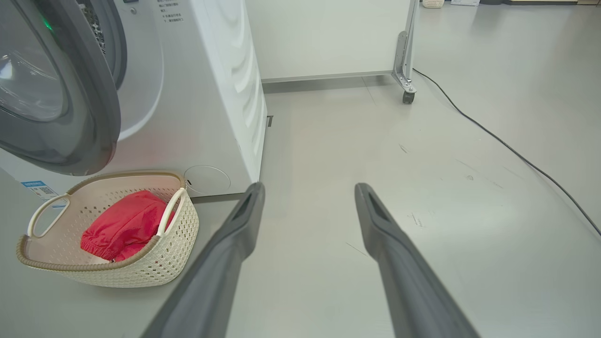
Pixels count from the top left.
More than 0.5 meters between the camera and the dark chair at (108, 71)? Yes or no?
No dark chair in view, so I can't say.
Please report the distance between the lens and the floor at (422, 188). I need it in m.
about 0.626 meters
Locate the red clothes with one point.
(122, 225)
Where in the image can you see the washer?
(211, 94)
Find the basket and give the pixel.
(155, 267)
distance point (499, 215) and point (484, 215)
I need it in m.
about 0.037 meters
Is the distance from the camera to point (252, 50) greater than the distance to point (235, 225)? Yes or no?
yes
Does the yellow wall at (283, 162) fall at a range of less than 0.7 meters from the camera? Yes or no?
There isn't a yellow wall in this view.
